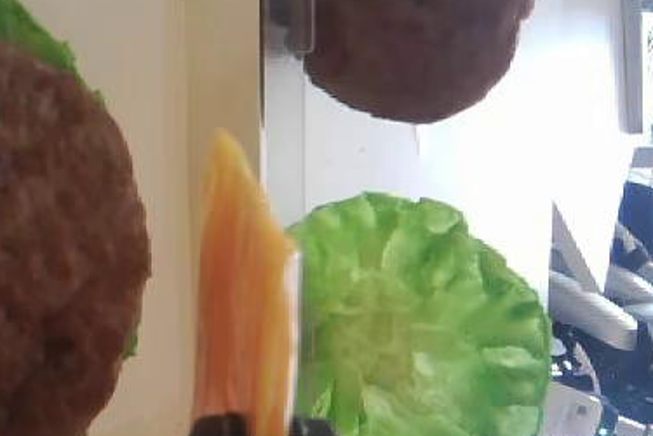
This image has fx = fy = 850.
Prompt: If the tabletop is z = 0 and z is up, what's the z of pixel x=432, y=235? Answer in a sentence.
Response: Its height is 6.3cm.

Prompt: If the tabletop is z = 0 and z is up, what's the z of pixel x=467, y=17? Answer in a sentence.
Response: It's 7.7cm up.

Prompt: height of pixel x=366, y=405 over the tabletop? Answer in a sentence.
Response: Its height is 3.7cm.

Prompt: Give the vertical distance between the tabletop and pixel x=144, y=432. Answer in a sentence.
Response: Its height is 0.0cm.

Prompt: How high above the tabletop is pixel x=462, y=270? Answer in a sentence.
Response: It's 7.4cm up.

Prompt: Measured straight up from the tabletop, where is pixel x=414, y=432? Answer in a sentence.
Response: Its height is 5.6cm.

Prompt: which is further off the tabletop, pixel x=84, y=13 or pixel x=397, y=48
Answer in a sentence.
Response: It's pixel x=397, y=48.

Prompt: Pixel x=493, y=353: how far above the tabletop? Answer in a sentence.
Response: It's 8.5cm up.

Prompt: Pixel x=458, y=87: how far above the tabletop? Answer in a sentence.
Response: Its height is 7.3cm.

